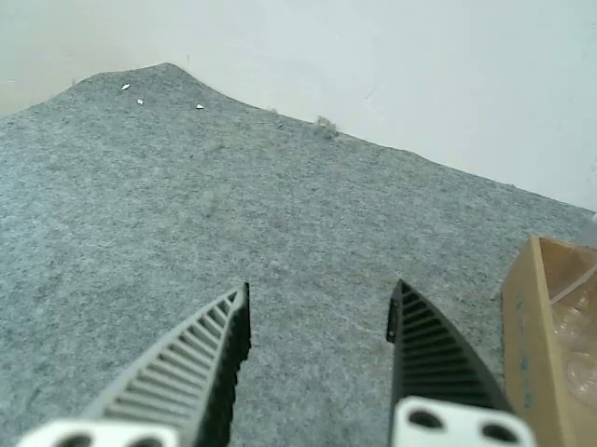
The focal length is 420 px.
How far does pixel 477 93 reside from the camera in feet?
1.202

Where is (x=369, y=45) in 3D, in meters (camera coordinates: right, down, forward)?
(0.066, -0.162, 0.378)

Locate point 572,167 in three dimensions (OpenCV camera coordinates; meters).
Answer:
(0.243, -0.052, 0.371)

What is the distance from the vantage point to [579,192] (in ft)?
1.239

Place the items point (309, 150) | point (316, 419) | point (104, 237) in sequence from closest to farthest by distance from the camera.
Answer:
1. point (316, 419)
2. point (104, 237)
3. point (309, 150)

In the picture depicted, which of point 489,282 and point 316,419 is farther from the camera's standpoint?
point 489,282

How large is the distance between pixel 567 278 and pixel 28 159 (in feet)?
1.310

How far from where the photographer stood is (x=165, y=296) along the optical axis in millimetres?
248

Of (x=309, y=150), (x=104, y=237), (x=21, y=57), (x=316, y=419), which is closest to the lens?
(x=316, y=419)

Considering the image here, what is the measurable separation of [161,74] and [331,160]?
230 millimetres

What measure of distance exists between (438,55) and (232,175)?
204mm

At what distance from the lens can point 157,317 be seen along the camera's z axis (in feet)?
0.780

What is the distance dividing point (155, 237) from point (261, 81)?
0.226 m

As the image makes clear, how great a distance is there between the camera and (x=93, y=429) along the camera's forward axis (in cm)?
7.2

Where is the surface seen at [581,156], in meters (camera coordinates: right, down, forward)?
(0.248, -0.061, 0.367)

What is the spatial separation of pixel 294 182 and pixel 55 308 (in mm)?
191

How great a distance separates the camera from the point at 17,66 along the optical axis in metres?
0.547

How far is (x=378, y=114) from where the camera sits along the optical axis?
15.97 inches

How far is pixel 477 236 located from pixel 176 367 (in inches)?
10.92

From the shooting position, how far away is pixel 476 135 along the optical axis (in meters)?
0.383

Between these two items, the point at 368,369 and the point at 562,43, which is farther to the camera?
the point at 562,43

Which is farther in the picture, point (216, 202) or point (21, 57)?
point (21, 57)

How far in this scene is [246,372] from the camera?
21.8 centimetres
